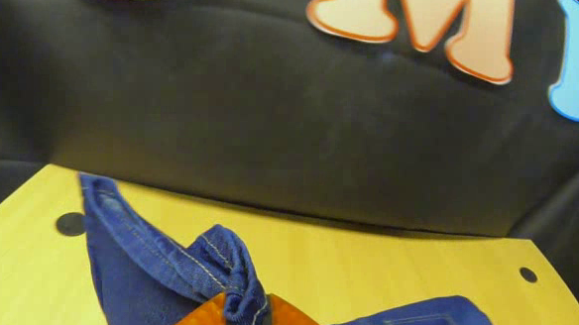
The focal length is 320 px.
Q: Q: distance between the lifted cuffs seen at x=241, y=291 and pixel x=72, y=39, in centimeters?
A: About 42.2 cm, straight-line.
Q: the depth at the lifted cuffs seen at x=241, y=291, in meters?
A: Depth: 0.127 m.
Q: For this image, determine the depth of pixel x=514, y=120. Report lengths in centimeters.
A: 41.0 cm from the camera.
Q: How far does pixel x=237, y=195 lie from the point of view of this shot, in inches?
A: Estimated at 18.7 in.
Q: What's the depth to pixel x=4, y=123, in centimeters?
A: Pixel x=4, y=123 sits about 37.8 cm away.
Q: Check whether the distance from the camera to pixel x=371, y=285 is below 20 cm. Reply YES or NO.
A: NO
